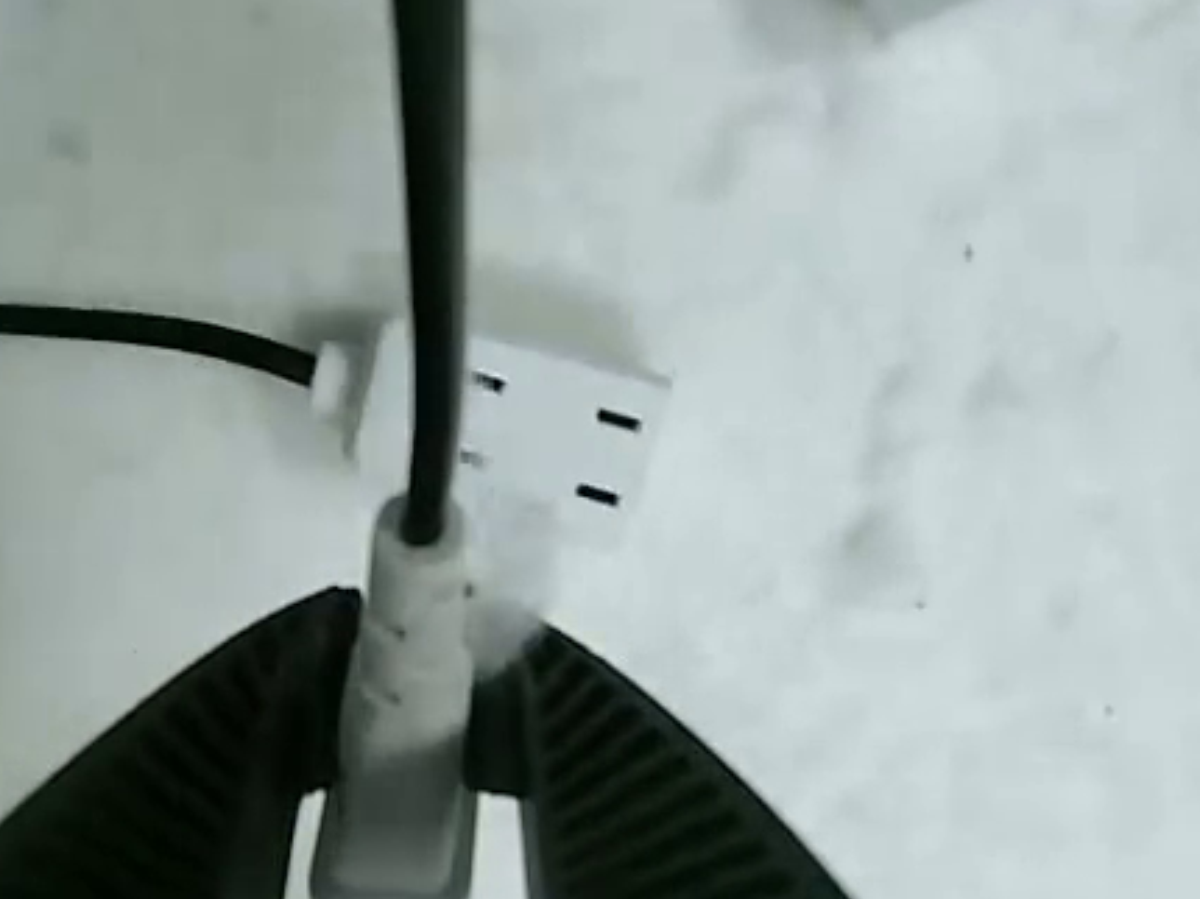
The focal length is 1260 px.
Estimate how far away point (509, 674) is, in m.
0.125
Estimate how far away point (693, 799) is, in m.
0.104
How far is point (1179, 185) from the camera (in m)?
0.219
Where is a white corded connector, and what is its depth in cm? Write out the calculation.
Location: (397, 836)
Opposite edges: (342, 721), (465, 743)
Span in the image = √((465 − 342)² + (743 − 721)²) = 125 px
True span ≈ 1.2 cm
Depth = focal length × true span ÷ span in the image = 1260 × 1.2 ÷ 125 = 12.1 cm
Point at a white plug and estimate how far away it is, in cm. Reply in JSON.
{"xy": [556, 431], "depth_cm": 20.0}
